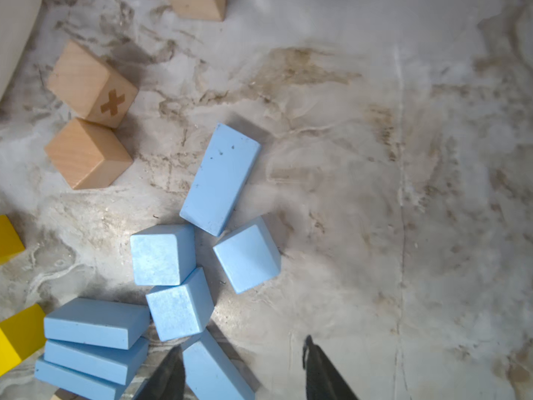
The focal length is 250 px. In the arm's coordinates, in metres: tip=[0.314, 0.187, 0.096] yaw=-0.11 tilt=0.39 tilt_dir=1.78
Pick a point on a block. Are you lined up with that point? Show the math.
Block: pixel (232, 150)
Spot straight below the gripper: (262, 282)
Error right in the picture ≈ -0.017 m
Error up in the picture ≈ 0.082 m
Picture right, in the arm's axes = (cos(yaw), sin(yaw)) = (cos(-0.11), sin(-0.11)) = (0.994, -0.110)
Picture up, in the arm's axes = (-sin(yaw), cos(yaw)) = (0.110, 0.994)
Move = error right * picture right + error up * picture up = -0.017 * (0.994, -0.110) + 0.082 * (0.110, 0.994) = (-0.008, 0.083) m
New position = tip + move = (0.314, 0.187) + (-0.008, 0.083) = (0.306, 0.270) m
Distance to move = sqrt((-0.008)^2 + 0.083^2) = 0.083 m
Lined up (within 0.02 m)? 0.083 >= 0.02, so no
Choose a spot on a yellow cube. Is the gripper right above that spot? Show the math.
Yellow cube: pixel (13, 340)
Spot straight below the gripper: (262, 282)
Error right in the picture ≈ -0.169 m
Error up in the picture ≈ -0.038 m
Picture right, in the arm's axes = (cos(yaw), sin(yaw)) = (cos(-0.11), sin(-0.11)) = (0.994, -0.110)
Picture up, in the arm's axes = (-sin(yaw), cos(yaw)) = (0.110, 0.994)
Move = error right * picture right + error up * picture up = -0.169 * (0.994, -0.110) + (-0.038) * (0.110, 0.994) = (-0.172, -0.019) m
New position = tip + move = (0.314, 0.187) + (-0.172, -0.019) = (0.142, 0.168) m
Distance to move = sqrt((-0.172)^2 + (-0.019)^2) = 0.173 m
Lined up (within 0.02 m)? 0.173 >= 0.02, so no
